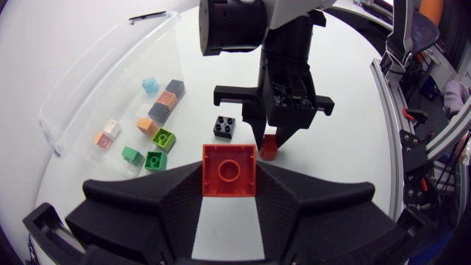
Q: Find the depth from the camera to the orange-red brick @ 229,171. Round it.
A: Approx. 0.10 metres
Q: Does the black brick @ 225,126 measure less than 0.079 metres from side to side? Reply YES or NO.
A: YES
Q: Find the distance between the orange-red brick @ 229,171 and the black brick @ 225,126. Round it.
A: Approx. 0.19 metres
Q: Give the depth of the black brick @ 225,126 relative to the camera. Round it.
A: Approx. 0.28 metres
